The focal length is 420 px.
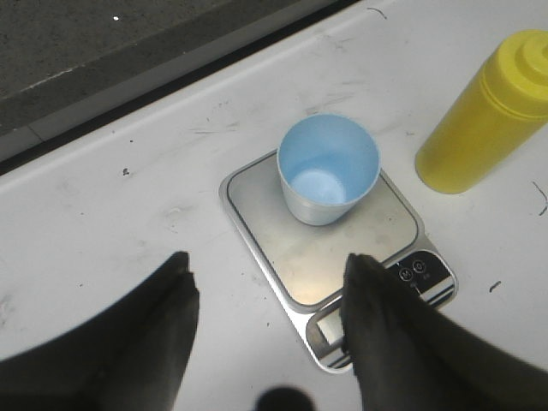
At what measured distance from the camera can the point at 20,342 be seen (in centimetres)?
36.3

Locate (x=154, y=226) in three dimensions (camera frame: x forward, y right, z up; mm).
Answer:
(407, -116, -39)

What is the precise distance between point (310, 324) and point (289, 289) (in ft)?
0.114

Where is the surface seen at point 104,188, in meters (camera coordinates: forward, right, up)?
(0.421, -0.170, -0.002)

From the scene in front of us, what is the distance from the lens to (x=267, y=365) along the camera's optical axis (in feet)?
1.180

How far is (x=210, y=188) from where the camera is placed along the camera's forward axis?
0.424 m

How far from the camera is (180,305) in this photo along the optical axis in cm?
10.2

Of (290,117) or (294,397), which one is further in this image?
(290,117)

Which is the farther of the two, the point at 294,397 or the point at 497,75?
the point at 294,397

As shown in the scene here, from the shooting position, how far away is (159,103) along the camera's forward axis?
463mm

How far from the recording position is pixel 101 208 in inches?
16.27

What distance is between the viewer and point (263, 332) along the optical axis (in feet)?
1.214

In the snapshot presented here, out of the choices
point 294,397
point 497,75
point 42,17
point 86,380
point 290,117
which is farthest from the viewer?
point 290,117

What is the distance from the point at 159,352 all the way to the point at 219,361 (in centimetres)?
29.6

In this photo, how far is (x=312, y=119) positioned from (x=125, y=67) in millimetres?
194

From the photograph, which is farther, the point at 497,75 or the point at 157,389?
the point at 497,75

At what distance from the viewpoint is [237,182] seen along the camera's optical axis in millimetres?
385

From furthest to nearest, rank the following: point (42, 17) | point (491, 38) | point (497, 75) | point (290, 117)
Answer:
point (491, 38) > point (290, 117) > point (42, 17) > point (497, 75)

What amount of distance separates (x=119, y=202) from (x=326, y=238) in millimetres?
207

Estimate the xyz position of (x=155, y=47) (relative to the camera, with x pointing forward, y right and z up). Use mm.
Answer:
(390, -110, 128)

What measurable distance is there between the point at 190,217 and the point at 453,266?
254mm

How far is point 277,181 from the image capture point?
0.385 meters

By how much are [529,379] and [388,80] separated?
453mm
